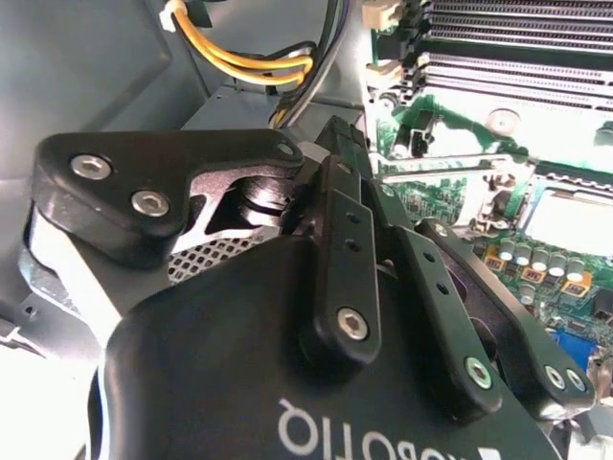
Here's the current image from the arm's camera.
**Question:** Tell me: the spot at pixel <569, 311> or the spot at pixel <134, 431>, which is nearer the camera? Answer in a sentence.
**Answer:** The closer one is the spot at pixel <134, 431>.

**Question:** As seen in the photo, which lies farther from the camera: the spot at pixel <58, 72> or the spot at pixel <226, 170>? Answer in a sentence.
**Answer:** The farther one is the spot at pixel <58, 72>.

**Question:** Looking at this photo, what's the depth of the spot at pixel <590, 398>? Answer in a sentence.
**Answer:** I'd say 89 mm.

